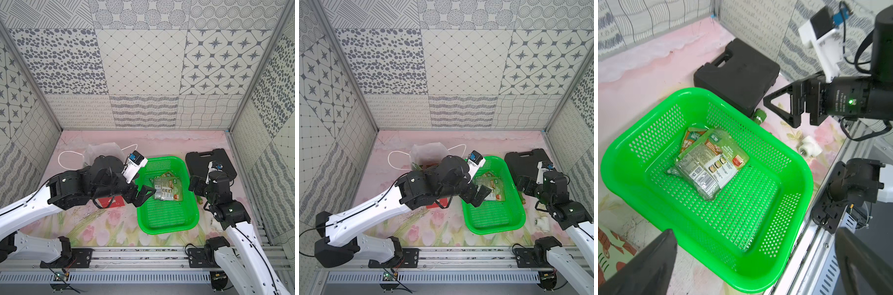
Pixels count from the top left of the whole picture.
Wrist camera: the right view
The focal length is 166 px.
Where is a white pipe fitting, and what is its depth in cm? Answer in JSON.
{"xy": [809, 148], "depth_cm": 48.3}
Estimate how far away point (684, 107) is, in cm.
41.0
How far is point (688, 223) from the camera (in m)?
0.35
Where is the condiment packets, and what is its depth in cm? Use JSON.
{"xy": [706, 166], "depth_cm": 39.4}
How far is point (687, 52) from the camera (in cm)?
57.7
